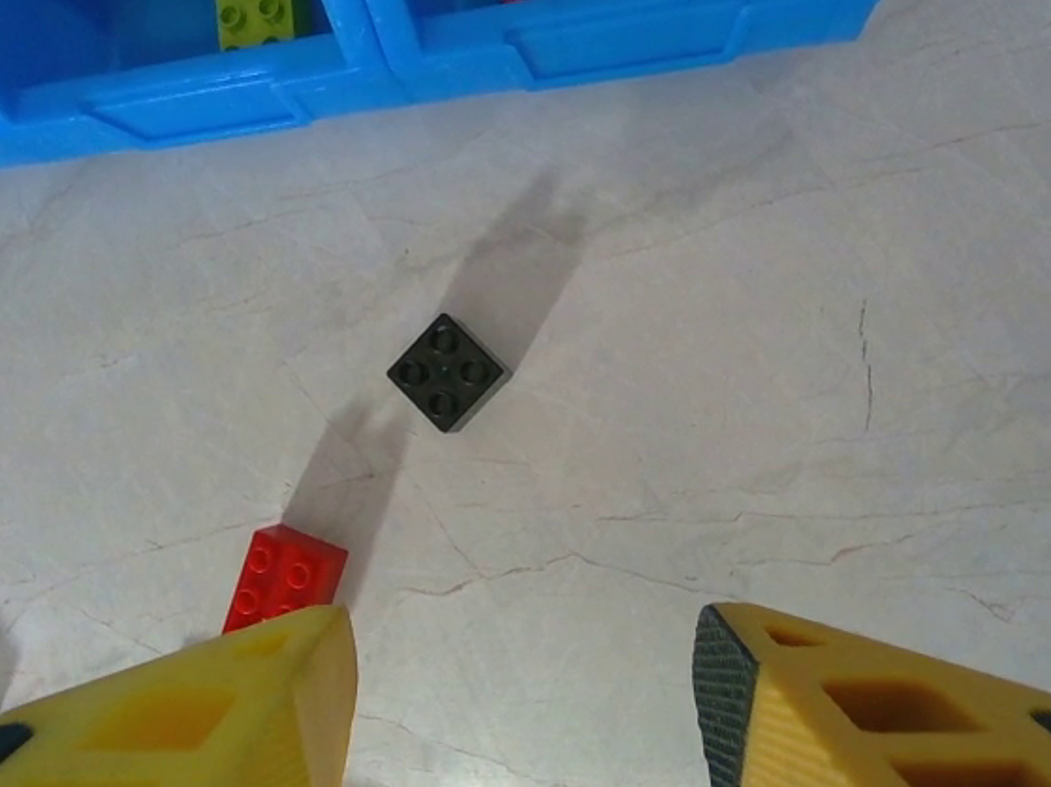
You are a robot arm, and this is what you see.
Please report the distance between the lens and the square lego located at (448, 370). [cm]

26.5 centimeters

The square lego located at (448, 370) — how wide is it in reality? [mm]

34 millimeters

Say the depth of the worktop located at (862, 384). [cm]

25.7 centimeters

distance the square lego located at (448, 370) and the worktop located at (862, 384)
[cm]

14.6 centimeters

